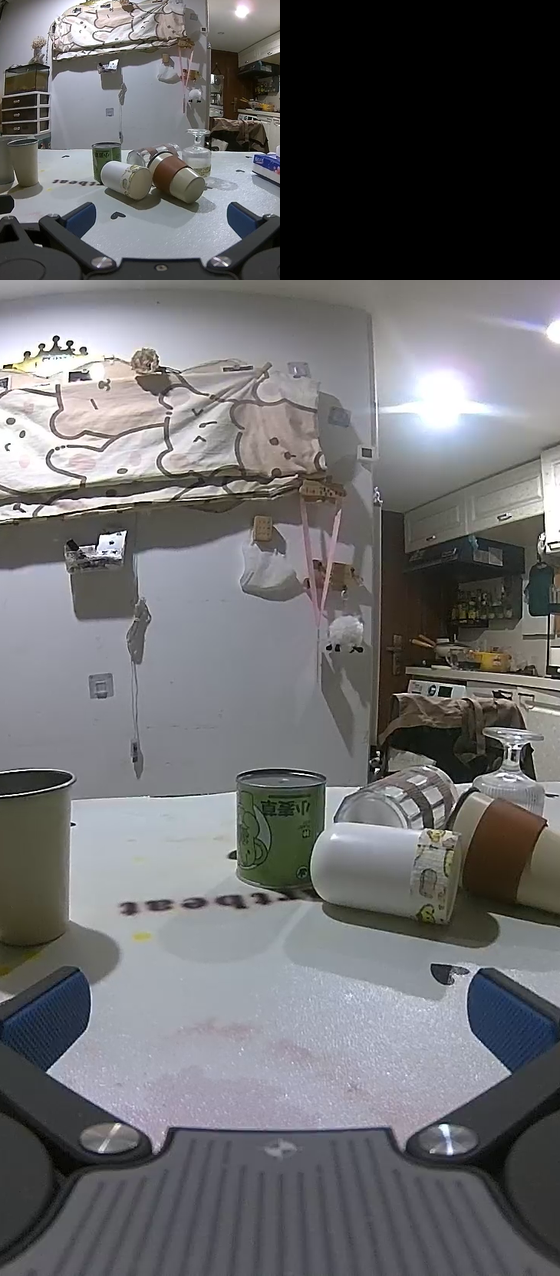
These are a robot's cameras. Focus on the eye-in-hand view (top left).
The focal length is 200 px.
[request] How much more remote from the camera is point (35, 176) than point (167, 205)?
[reply] 94 millimetres
[request] How much more remote from the camera is the blue-and-white cardboard tissue box located at (277, 168) than the grey foam-topped table located at (213, 226)?
[reply] 123 millimetres
[request] How much more remote from the camera is point (249, 50) than point (51, 161)?
[reply] 1984 millimetres
[request] How much more remote from the camera is point (169, 30) than point (69, 159)?
[reply] 532 millimetres
[request] If I'm looking through this camera, how far away is point (171, 35)?
[reply] 1197 millimetres
[request] Please estimate how far point (171, 35) lies from the grey foam-topped table located at (213, 226).
[reply] 1237 millimetres
[request] how far is it point (167, 205) to the blue-and-white cardboard tissue box located at (277, 168)
[reply] 281 millimetres
[request] How far apart are point (249, 50) and point (169, 30) in real space, point to point?
[reply] 2166 millimetres
